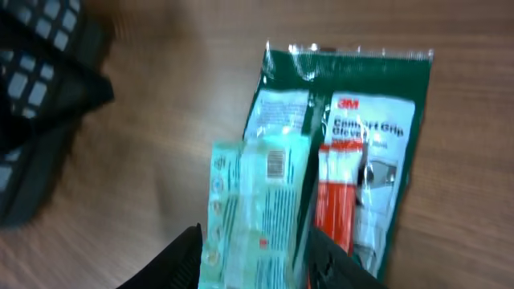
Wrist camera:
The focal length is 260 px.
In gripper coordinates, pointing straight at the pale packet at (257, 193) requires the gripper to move down.
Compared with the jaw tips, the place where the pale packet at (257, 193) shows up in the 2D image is higher.
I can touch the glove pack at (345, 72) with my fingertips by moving 7.7 cm right, 3.4 cm up and 15.6 cm forward.
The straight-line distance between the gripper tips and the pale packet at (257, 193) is 9.9 cm.
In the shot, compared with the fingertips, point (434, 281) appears lower.
